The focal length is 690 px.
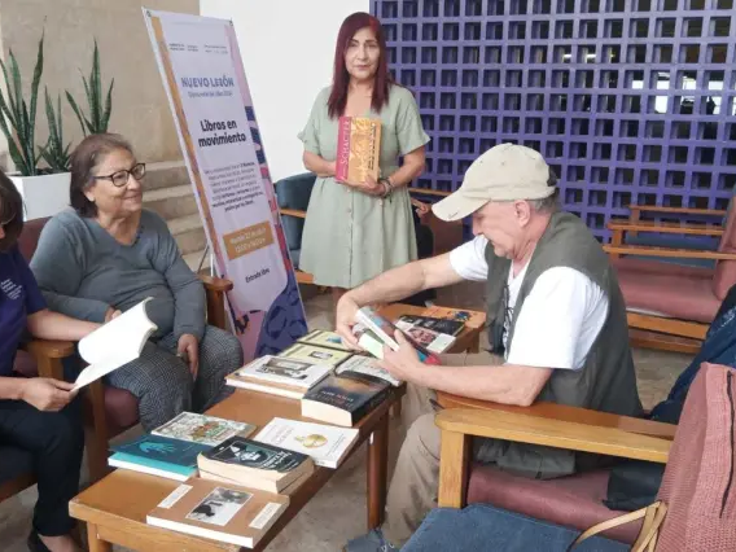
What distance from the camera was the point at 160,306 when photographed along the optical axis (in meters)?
2.48

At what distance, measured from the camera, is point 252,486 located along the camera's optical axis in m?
1.45

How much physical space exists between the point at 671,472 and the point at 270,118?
4623 millimetres

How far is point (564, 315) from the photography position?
154 centimetres

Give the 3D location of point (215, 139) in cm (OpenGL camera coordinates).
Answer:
(-66, 60, -304)

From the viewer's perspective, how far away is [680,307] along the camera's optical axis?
10.8 feet

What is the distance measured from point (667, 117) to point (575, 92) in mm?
572

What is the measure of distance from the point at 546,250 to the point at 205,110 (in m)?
1.88

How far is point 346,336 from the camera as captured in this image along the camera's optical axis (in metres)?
2.09

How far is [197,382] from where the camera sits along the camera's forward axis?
8.22 feet

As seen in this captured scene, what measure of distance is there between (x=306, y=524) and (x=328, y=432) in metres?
0.68

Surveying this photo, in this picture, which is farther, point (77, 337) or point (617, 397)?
point (77, 337)

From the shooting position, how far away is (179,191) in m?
5.22

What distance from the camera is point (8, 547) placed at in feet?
6.81

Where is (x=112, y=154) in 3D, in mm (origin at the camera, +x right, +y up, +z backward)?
(-827, 391, -2255)

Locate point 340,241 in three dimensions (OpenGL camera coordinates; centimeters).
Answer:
(-12, 15, -305)

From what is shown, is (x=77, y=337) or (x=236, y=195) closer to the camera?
(x=77, y=337)

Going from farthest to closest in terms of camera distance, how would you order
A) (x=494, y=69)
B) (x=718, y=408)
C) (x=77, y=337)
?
(x=494, y=69)
(x=77, y=337)
(x=718, y=408)

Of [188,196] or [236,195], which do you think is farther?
[188,196]

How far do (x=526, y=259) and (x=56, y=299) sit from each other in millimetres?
1461

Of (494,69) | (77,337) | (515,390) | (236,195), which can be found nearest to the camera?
(515,390)

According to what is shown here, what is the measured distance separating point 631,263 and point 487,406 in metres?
2.51

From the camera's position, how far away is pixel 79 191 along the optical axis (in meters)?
2.30
